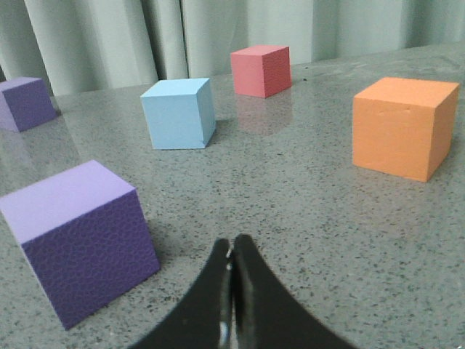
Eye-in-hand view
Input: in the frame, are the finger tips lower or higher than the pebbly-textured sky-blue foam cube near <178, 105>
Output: Lower.
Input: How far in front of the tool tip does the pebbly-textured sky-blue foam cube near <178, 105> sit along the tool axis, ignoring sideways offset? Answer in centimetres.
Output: About 26.6cm.
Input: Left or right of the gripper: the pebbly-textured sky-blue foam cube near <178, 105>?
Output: Left.
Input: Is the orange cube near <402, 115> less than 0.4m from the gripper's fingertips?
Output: Yep.
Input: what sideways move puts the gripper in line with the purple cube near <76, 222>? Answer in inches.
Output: Left 3.2in.
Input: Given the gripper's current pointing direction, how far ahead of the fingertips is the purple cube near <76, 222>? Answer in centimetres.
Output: About 6.3cm.
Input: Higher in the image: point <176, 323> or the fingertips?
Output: The fingertips.
